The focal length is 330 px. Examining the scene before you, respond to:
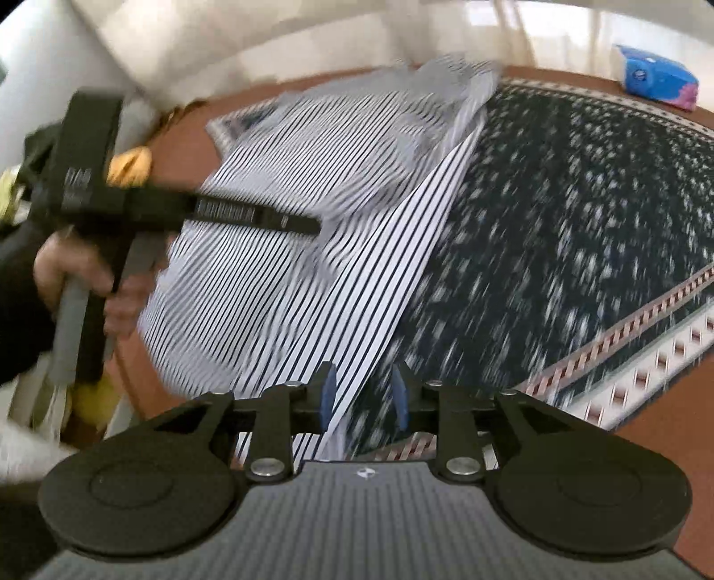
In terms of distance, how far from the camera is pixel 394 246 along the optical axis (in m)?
0.28

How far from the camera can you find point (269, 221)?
0.676 ft

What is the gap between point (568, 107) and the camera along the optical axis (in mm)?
332

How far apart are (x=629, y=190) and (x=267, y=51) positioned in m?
0.74

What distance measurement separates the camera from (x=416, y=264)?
269 mm

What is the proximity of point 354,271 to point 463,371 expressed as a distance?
12.3 centimetres

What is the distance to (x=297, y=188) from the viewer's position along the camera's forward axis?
1.250 ft

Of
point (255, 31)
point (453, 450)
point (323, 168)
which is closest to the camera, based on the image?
point (453, 450)

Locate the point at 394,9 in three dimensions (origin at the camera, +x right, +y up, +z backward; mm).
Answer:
(53, 477, -417)

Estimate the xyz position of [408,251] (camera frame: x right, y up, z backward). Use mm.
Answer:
(38, 32, -279)

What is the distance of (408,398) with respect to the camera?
0.315 ft

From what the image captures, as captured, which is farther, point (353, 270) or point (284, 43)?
point (284, 43)

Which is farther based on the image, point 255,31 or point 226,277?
point 255,31

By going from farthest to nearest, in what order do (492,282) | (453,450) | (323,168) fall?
(323,168) → (492,282) → (453,450)

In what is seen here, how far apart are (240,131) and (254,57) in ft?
0.81

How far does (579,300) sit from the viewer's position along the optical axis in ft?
0.69

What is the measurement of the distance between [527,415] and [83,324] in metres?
0.25

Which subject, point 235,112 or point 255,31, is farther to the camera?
point 235,112

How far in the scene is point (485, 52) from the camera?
1.400ft

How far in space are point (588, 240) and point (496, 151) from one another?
0.15m

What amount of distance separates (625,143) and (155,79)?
1.20 metres

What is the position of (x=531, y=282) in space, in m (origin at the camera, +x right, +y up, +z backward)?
(0.128, 0.006, -0.232)

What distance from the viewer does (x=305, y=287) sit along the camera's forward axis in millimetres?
289
